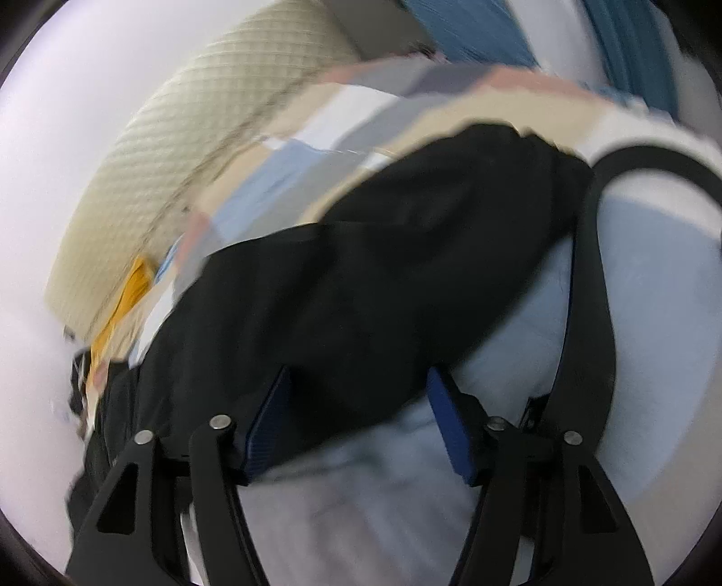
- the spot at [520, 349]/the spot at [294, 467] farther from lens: The spot at [294, 467].
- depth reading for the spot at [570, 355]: 0.100 m.
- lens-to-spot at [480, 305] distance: 0.127 m.
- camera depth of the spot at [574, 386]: 0.091 m.
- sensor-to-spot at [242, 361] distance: 0.134 m.
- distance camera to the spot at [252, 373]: 0.131 m.
